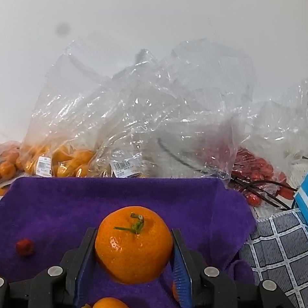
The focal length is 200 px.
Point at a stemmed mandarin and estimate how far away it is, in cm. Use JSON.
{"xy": [133, 244], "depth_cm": 9.3}
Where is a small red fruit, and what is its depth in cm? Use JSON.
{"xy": [24, 247], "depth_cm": 21.3}
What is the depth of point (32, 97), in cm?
37.1
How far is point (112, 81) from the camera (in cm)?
30.9
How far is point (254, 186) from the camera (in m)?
0.255
